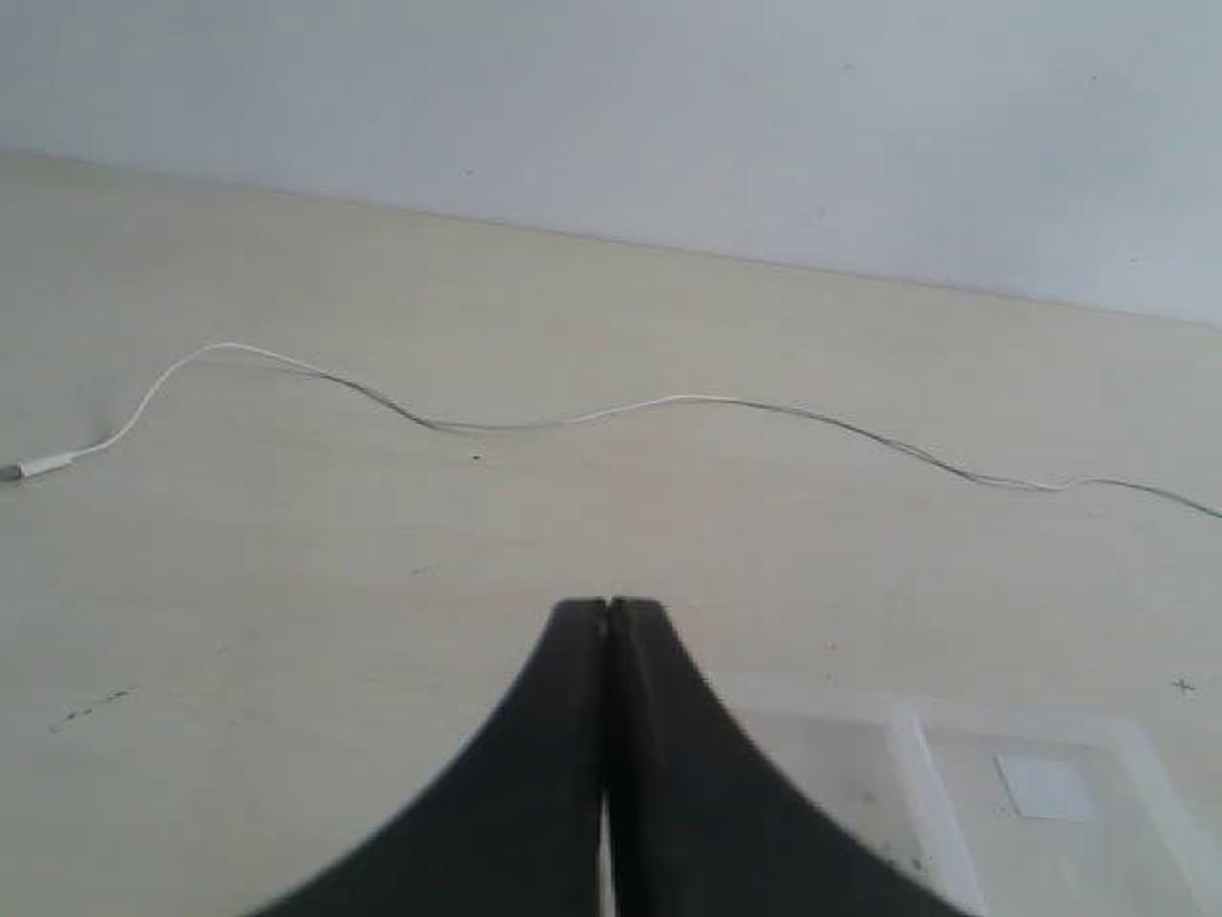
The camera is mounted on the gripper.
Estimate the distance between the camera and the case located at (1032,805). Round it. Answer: 13 in
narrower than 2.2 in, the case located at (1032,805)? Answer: Yep
